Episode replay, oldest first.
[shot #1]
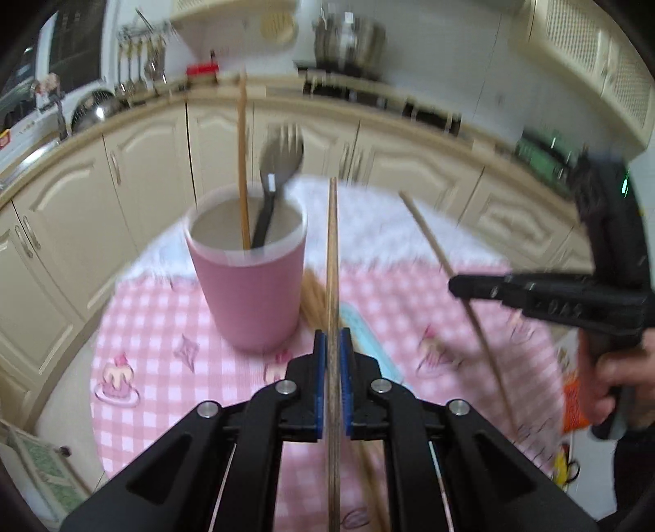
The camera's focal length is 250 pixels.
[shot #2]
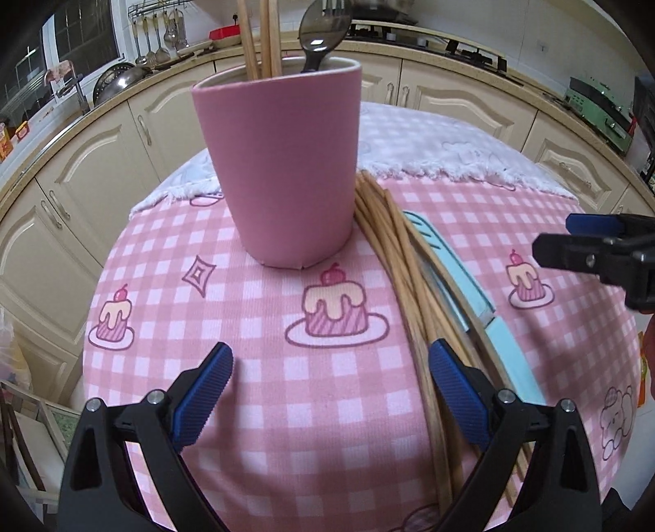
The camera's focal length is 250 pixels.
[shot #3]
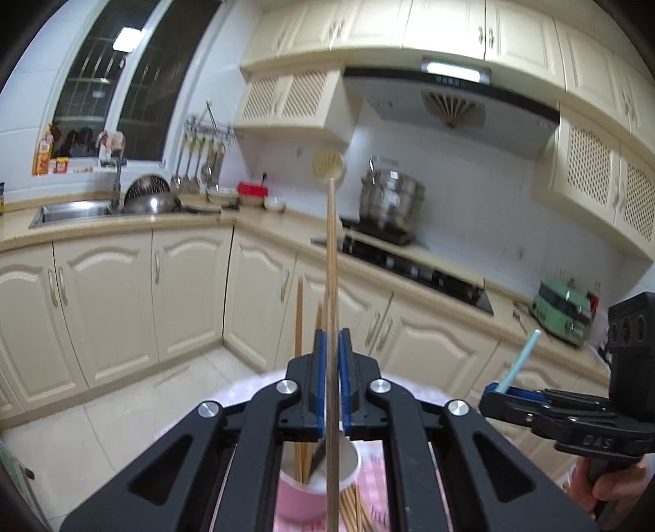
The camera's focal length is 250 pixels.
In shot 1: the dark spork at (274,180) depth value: 6.7 inches.
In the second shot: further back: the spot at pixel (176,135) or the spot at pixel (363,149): The spot at pixel (176,135).
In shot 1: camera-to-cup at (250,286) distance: 5.7 inches.
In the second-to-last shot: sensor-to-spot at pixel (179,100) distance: 28.0 inches.
